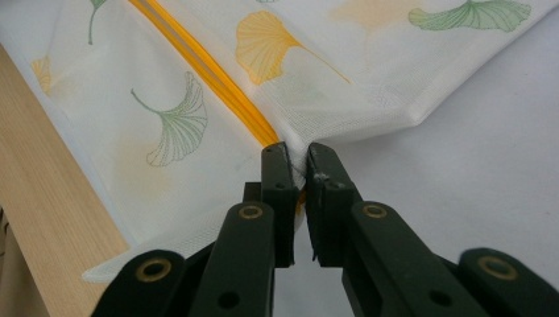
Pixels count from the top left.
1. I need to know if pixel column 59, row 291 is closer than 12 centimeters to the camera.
No
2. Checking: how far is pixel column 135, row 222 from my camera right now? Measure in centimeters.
Somewhere near 16.6 centimeters.
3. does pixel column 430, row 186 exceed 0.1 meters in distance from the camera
Yes
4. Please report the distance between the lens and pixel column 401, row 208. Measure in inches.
The depth is 5.4 inches.
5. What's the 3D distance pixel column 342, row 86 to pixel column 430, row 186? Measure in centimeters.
Estimated: 6.8 centimeters.
